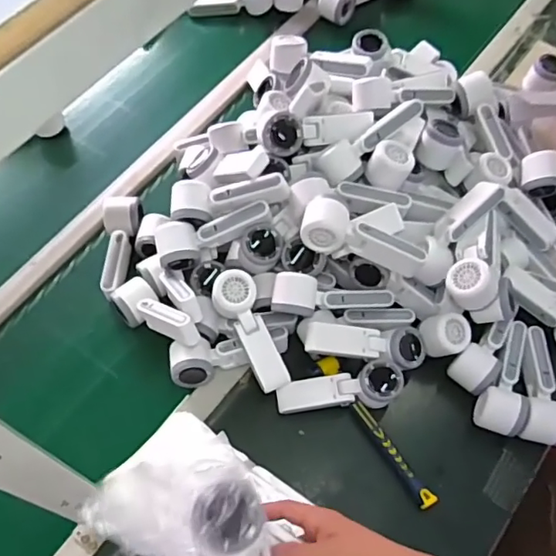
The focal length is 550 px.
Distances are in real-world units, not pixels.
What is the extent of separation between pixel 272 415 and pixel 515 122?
2.190ft

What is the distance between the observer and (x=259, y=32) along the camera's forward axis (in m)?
1.239

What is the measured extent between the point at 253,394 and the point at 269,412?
33 mm

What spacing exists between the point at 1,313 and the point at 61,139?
0.371 meters

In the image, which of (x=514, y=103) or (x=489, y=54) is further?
(x=489, y=54)

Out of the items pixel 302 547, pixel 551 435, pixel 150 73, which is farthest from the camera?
pixel 150 73

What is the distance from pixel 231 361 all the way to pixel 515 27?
911 mm

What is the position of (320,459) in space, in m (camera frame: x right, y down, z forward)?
(0.056, 0.247, 0.706)

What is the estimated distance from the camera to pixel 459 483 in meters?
0.698

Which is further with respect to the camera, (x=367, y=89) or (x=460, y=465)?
(x=367, y=89)

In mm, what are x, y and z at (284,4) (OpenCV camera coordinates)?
(11, -522, 1195)

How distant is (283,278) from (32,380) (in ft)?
1.288

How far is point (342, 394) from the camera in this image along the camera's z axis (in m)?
0.722

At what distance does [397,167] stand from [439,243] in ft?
0.393

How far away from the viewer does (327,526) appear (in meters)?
0.423

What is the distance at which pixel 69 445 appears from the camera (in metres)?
0.725

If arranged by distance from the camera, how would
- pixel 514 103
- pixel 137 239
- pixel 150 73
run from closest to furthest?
1. pixel 137 239
2. pixel 514 103
3. pixel 150 73

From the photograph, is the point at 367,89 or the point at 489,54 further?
the point at 489,54

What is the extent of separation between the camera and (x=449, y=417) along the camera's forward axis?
74.5 centimetres

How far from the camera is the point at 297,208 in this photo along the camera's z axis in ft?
2.574

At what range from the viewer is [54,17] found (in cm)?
30.9

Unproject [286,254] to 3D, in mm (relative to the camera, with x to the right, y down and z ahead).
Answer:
(10, -26, 771)

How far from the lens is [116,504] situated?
1.364ft
